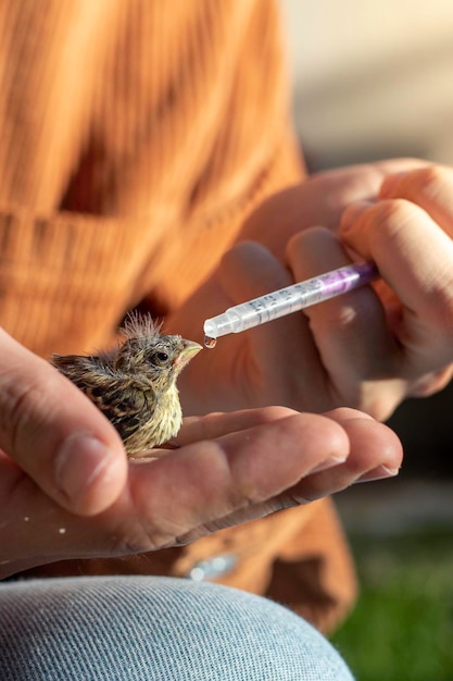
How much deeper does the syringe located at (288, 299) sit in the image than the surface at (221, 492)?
12.4 centimeters
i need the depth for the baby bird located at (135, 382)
44.2 centimeters
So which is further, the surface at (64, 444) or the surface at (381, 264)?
the surface at (381, 264)
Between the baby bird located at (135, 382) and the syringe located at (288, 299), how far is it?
6.8 centimeters
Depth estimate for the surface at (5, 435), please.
36.3 centimeters
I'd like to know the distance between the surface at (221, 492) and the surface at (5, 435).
6.2 centimeters
